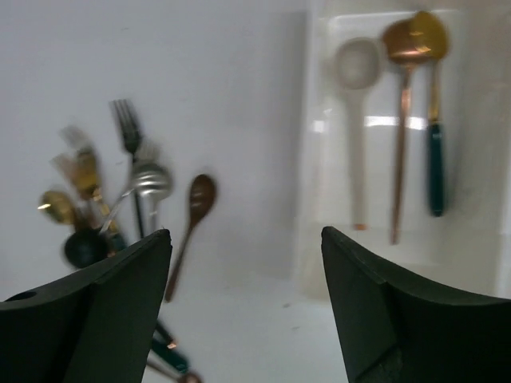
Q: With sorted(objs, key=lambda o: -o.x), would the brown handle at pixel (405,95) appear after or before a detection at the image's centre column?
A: before
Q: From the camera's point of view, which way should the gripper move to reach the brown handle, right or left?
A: right
